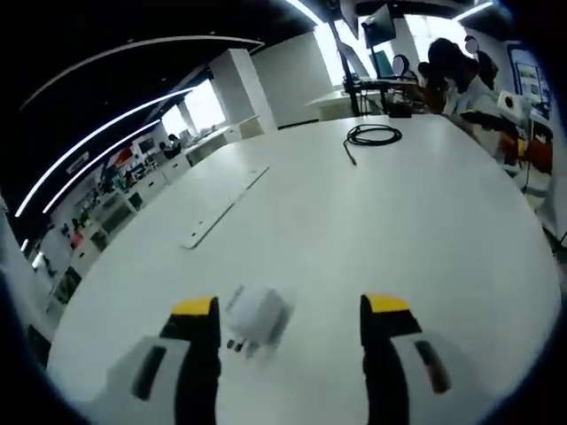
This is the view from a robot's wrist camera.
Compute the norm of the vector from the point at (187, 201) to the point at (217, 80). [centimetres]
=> 476.6 centimeters
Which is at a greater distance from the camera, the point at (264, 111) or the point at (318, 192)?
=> the point at (264, 111)
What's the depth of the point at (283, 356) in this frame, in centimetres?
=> 12.6 centimeters
